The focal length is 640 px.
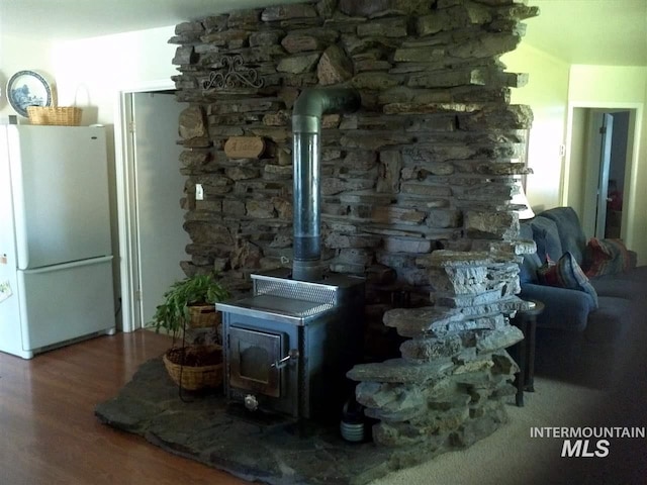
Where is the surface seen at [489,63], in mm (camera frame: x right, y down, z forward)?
(793, -856, 3051)

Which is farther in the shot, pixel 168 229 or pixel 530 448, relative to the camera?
pixel 168 229

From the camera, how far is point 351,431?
2861 mm

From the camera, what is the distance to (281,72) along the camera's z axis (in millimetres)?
3648

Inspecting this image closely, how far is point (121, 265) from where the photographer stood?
182 inches

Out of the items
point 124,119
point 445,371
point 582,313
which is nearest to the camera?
point 445,371

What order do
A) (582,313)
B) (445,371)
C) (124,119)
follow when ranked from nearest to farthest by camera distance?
(445,371) → (582,313) → (124,119)

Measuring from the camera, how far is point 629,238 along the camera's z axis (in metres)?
3.00

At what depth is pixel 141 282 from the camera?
4.71 m

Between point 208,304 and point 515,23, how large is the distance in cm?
211

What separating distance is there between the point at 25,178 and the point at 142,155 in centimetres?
84

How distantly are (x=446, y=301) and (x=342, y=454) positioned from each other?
0.81 metres

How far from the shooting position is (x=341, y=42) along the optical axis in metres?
3.44

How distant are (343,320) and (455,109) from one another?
45.2 inches

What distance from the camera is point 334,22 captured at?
134 inches

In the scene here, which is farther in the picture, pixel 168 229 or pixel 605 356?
pixel 168 229

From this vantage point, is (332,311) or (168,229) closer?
(332,311)

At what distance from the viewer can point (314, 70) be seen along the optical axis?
3.53m

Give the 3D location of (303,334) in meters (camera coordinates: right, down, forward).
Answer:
(-0.09, 0.42, 2.88)

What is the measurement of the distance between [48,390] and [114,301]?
1.15 meters

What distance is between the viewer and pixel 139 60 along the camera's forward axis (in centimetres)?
433

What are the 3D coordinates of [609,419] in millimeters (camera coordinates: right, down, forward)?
(1229, 763, 2752)

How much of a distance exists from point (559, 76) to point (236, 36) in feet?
8.12
